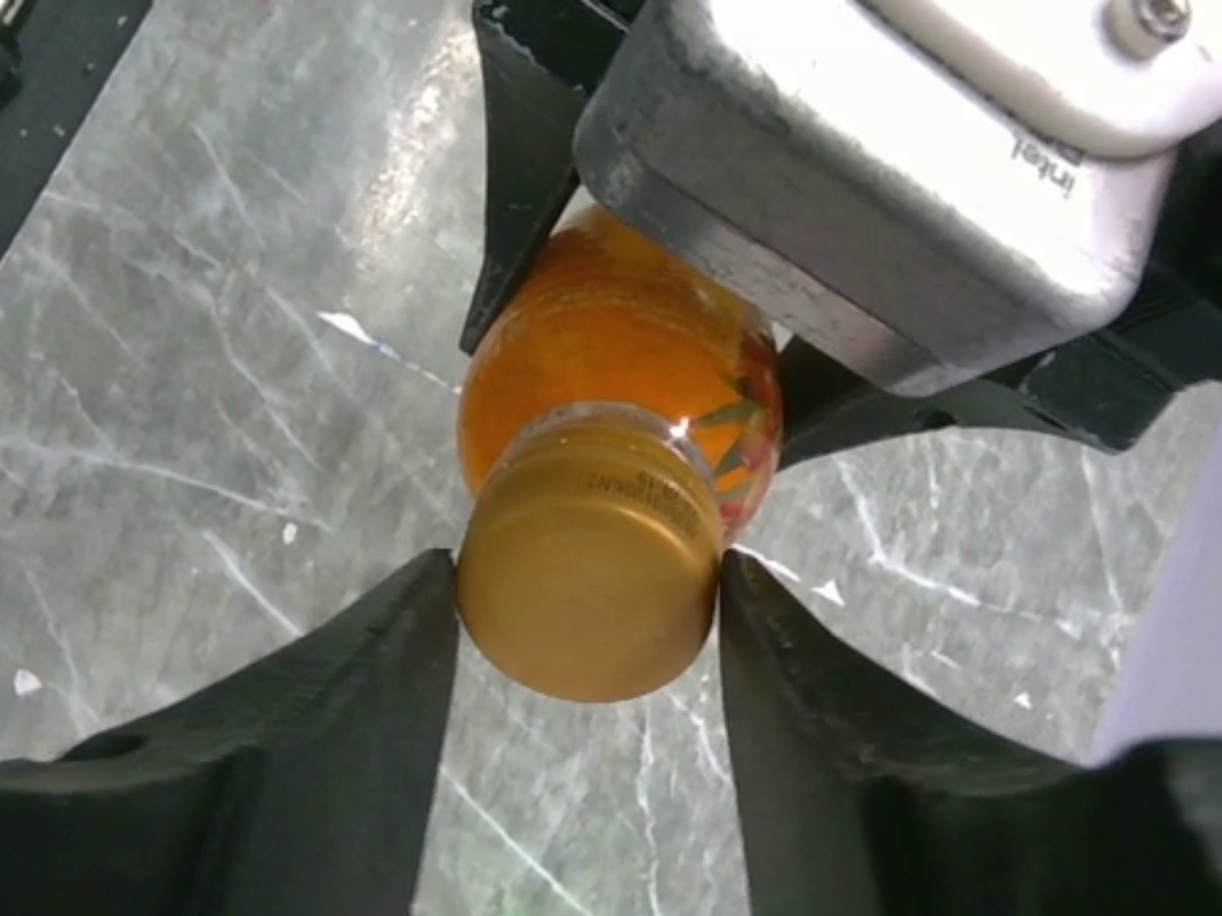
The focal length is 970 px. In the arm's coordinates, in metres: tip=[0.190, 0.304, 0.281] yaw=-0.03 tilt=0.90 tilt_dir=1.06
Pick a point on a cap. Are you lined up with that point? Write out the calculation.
Cap: at (596, 535)
Going straight down, the gripper lands at: (583, 574)
Gap right in the picture: about -0.004 m
Gap up in the picture: about 0.009 m
Picture right, in the arm's axes = (cos(yaw), sin(yaw)) = (cos(-0.03), sin(-0.03)) = (1.000, -0.030)
Picture up, in the arm's axes = (-sin(yaw), cos(yaw)) = (0.030, 1.000)
Move = gap right * picture right + gap up * picture up = -0.004 * (1.000, -0.030) + 0.009 * (0.030, 1.000) = (-0.004, 0.009) m
Goal = tip + move = (0.190, 0.304) + (-0.004, 0.009) = (0.186, 0.313) m
Distance to move = sqrt((-0.004)^2 + 0.009^2) = 0.010 m
Lined up (within 0.02 m)? 0.010 < 0.02, so yes
